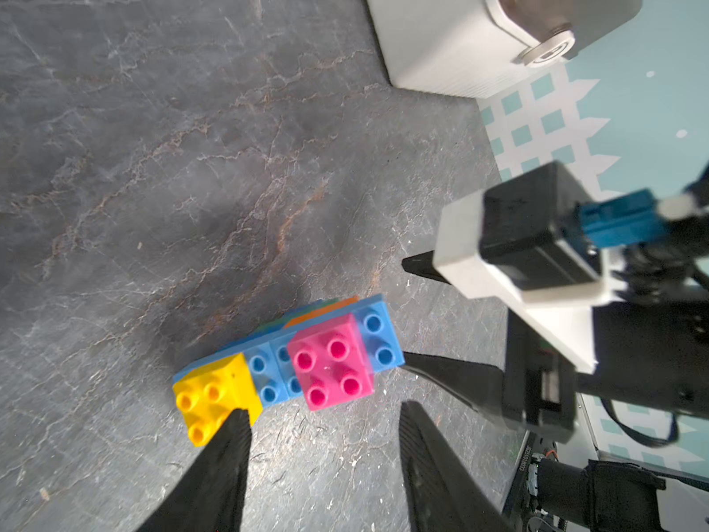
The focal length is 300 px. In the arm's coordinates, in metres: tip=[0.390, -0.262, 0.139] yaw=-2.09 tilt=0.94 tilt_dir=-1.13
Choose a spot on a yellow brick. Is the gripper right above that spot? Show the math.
Yellow brick: at (210, 397)
Spot straight below the gripper: (321, 426)
Gap right in the image ≈ -0.012 m
Gap up in the image ≈ 0.001 m
Image right, in the arm's axes = (cos(yaw), sin(yaw)) = (cos(-2.09), sin(-2.09)) = (-0.496, -0.868)
Image up, in the arm's axes = (-sin(yaw), cos(yaw)) = (0.868, -0.496)
Move = gap right × image right + gap up × image up = -0.012 × (-0.496, -0.868) + 0.001 × (0.868, -0.496) = (0.007, 0.010) m
Target = tip + move = (0.390, -0.262) + (0.007, 0.010) = (0.397, -0.252) m
Length of the move = √(0.007² + 0.010²) = 0.012 m
Lined up (within 0.02 m)? 0.012 < 0.02, so yes
